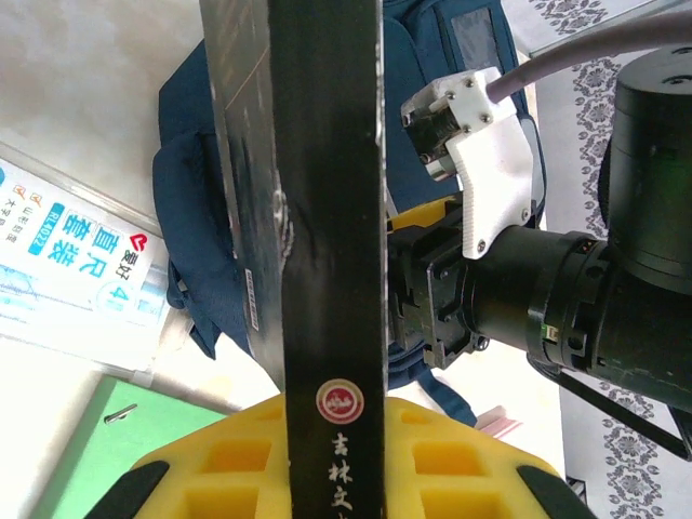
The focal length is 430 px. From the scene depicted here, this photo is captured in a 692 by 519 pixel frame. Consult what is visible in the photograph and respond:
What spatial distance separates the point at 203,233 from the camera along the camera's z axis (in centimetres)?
24.1

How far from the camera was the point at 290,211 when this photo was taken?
0.178 feet

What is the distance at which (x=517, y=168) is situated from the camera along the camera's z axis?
7.28 inches

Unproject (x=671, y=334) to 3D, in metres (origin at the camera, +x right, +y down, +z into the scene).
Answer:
(0.112, 0.024, 0.142)

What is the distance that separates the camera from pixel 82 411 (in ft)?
0.710

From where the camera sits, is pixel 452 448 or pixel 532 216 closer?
pixel 452 448

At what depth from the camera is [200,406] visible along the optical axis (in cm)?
26.0

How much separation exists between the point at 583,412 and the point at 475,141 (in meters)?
0.710

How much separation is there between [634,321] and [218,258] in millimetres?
198

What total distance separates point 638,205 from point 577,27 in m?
0.718

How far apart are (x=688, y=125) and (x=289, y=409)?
119 mm

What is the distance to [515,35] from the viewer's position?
687 millimetres

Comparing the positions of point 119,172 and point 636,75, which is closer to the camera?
point 636,75

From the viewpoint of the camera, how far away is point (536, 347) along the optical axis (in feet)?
0.589

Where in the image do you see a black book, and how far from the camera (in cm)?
(324, 216), 5.4 cm

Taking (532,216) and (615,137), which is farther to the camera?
(532,216)

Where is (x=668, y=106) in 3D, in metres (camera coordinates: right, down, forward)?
(0.085, -0.040, 0.108)

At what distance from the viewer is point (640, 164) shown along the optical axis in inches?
4.73
